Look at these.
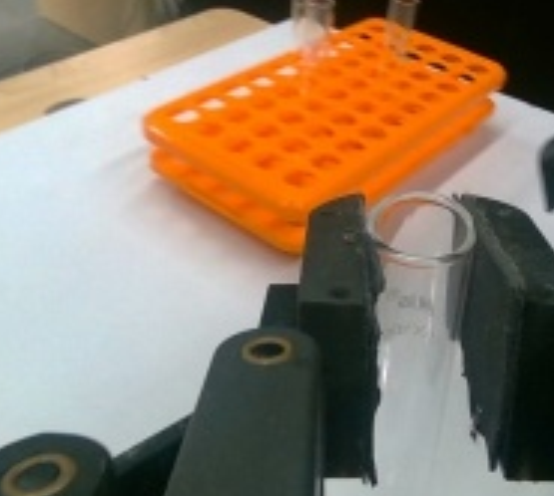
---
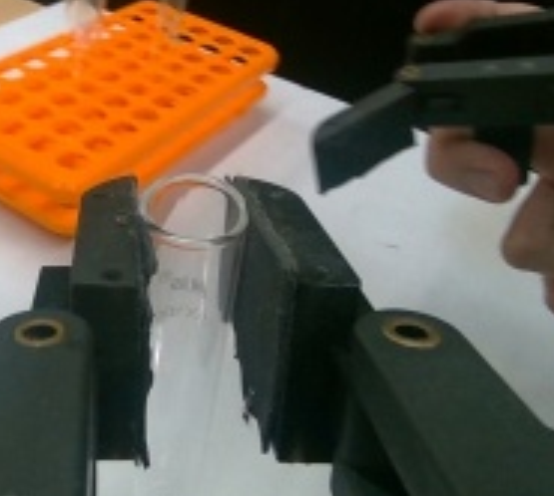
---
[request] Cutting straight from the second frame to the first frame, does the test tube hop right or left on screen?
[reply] right
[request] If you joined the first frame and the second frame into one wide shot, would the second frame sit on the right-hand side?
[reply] yes
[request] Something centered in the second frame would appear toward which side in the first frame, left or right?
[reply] right
